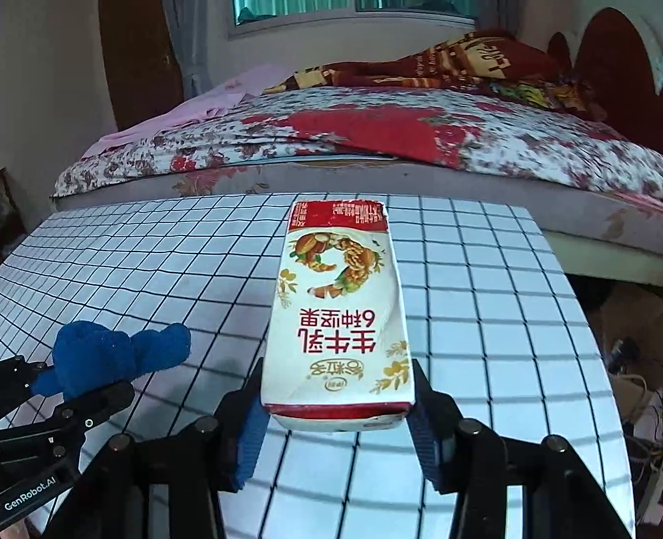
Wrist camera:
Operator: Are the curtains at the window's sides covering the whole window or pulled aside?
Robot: Pulled aside
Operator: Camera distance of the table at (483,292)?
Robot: 263 mm
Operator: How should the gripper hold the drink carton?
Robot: Grip it gently by its two opposite sides so that the carton isn't crushed.
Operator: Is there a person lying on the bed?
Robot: No, nobody is lying on the bed.
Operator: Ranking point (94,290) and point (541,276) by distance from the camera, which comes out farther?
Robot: point (94,290)
